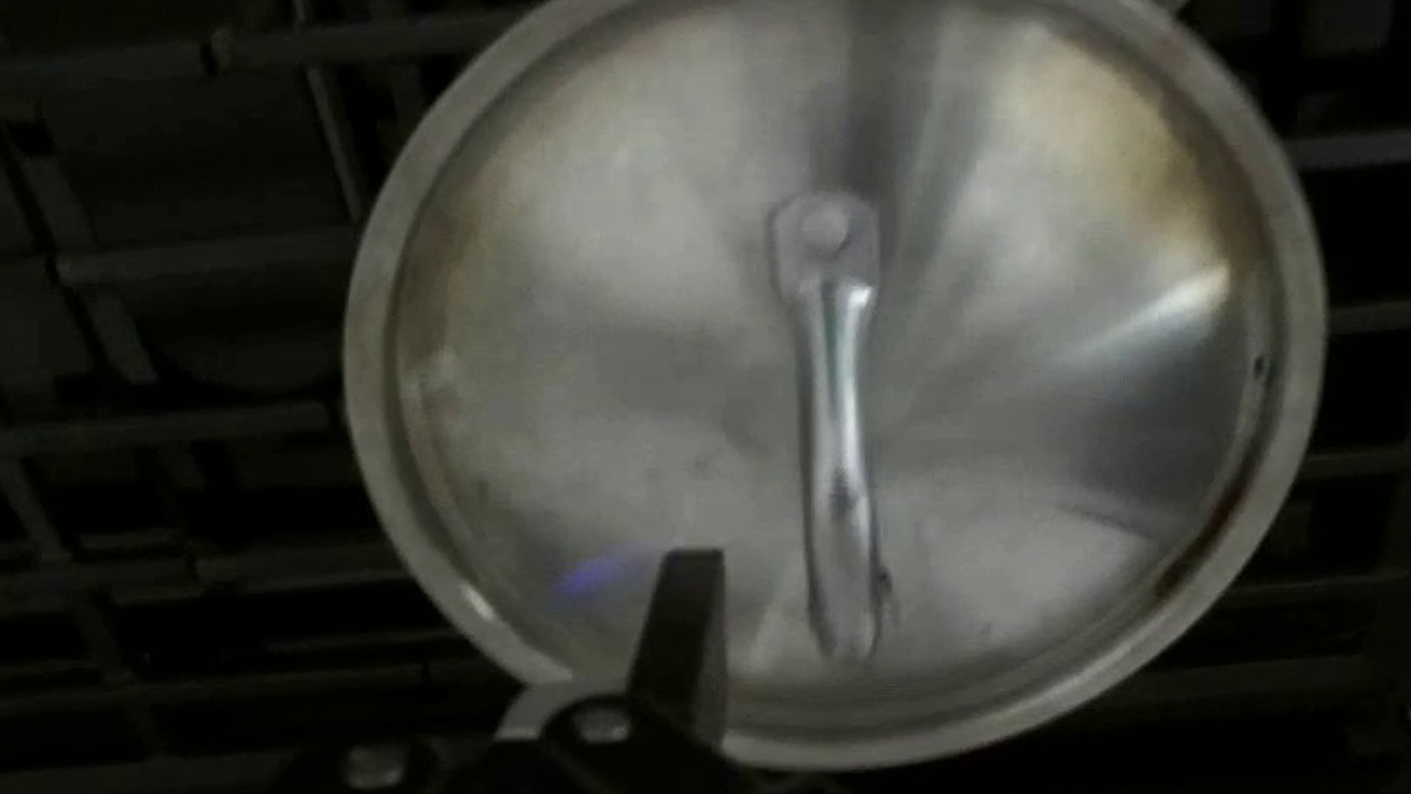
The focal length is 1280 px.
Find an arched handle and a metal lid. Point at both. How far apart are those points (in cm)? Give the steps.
Arched handle: pixel (827, 224), depth: about 22.9 cm
Metal lid: pixel (872, 67), depth: about 21.9 cm
Offset across the image: about 2.6 cm
Depth offset = 22.9 - 21.9 = 1.0 cm
Straight-line distance = sqrt(offset across the image^2 + depth offset^2) = sqrt(2.6^2 + 1.0^2) = 2.8 cm
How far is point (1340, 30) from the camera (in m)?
0.343
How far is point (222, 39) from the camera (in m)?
0.311
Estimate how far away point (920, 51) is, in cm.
21.8
